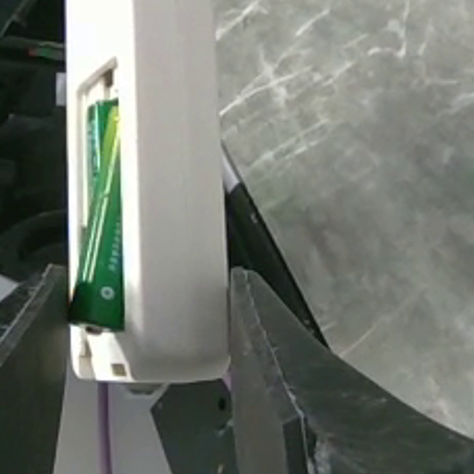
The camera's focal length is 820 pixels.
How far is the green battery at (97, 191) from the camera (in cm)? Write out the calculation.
Real size: about 4.2 cm
Edge pixels: (97, 104), (97, 327)
Apparent size = 327 - 104 = 223 px
Distance = focal length * real size / apparent size = 820 * 4.2 / 223 = 15.4 cm
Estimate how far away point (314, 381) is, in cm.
9.2
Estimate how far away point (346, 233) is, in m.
0.405
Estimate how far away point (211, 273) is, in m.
0.140
